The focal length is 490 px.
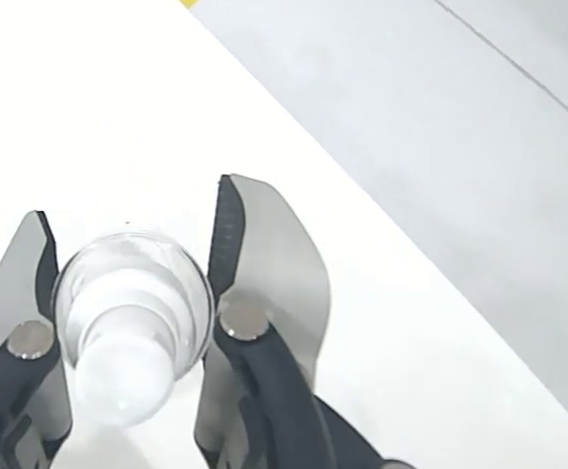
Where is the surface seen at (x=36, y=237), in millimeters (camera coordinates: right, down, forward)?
(-58, 2, 107)

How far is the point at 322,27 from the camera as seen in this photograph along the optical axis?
0.942 metres

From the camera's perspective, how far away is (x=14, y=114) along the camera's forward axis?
264 mm

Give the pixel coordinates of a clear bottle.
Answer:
[131, 308]

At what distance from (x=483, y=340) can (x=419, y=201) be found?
67.5 cm

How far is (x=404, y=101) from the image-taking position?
36.76 inches

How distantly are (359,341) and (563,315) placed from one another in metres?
0.770

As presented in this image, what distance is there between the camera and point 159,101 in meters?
0.267

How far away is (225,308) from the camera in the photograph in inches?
3.72

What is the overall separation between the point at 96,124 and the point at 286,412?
23.2 centimetres

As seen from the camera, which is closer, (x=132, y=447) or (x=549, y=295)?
(x=132, y=447)

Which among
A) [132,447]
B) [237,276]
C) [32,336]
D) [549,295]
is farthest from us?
[549,295]

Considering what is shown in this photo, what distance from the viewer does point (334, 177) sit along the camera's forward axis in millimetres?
268

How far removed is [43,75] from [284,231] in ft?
0.764

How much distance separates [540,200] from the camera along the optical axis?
3.041 feet

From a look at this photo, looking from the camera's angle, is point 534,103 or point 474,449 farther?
point 534,103

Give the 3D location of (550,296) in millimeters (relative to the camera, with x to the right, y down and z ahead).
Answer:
(423, 101, 917)

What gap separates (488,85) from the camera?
0.939 meters
